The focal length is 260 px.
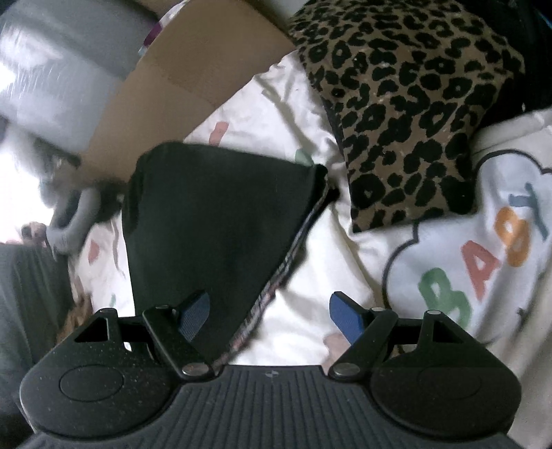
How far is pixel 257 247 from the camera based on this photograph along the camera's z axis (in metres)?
0.260

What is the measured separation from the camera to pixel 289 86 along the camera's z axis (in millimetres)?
328

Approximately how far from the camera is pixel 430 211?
149 millimetres

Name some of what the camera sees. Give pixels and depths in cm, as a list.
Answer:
- leopard-print cushion [407, 114]: 16.8 cm
- black garment [214, 221]: 33.2 cm

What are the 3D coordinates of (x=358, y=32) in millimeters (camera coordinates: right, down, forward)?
(80, -191, 177)

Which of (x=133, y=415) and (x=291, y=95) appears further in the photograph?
(x=291, y=95)

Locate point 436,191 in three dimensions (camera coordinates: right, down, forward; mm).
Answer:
(110, -29, 147)

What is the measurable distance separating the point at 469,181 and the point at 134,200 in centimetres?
62.9

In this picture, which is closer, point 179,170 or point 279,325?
point 279,325

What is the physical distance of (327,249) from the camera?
0.205 m

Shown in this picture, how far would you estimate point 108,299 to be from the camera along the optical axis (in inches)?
22.26

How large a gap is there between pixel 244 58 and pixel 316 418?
50.9cm

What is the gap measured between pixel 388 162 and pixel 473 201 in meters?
0.073

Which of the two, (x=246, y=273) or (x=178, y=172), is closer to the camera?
(x=246, y=273)

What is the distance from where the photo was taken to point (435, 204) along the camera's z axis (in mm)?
147

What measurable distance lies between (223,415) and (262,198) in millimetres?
250

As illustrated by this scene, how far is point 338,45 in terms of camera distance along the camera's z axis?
0.192m

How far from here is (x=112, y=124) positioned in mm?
556
